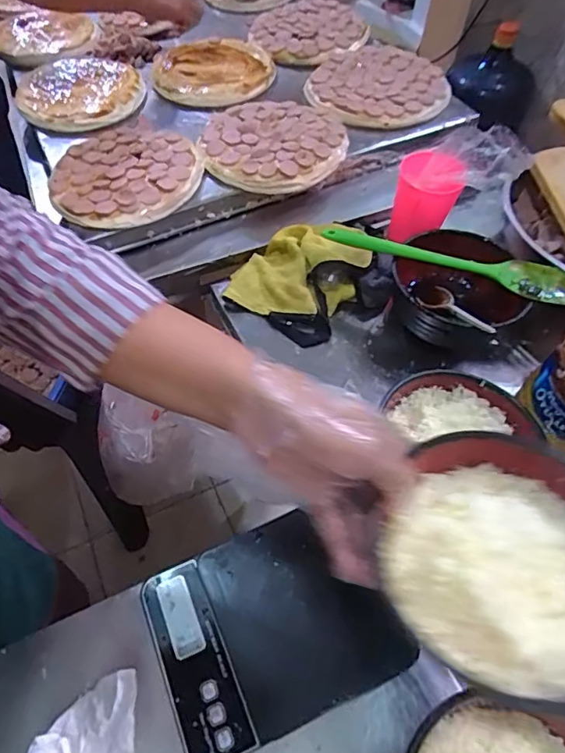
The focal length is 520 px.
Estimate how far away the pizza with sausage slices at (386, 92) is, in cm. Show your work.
Edges: (303, 88), (451, 88)
Actual size ≈ 22.1 cm
Apparent size = 451 - 303 = 148 px
Distance = focal length × actual size / apparent size = 520 × 22.1 / 148 = 77.6 cm
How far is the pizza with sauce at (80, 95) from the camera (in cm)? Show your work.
Edges: (14, 94), (146, 94)
Actual size ≈ 20.4 cm
Apparent size = 146 - 14 = 132 px
Distance = focal length × actual size / apparent size = 520 × 20.4 / 132 = 80.4 cm
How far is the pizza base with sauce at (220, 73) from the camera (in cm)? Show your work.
Edges: (150, 73), (276, 73)
Actual size ≈ 20.1 cm
Apparent size = 276 - 150 = 126 px
Distance = focal length × actual size / apparent size = 520 × 20.1 / 126 = 83.0 cm
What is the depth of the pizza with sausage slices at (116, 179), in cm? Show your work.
Edges: (50, 197), (202, 159)
Actual size ≈ 20.2 cm
Apparent size = √((202 - 50)² + (197 - 159)²) = 157 px
Distance = focal length × actual size / apparent size = 520 × 20.2 / 157 = 66.9 cm
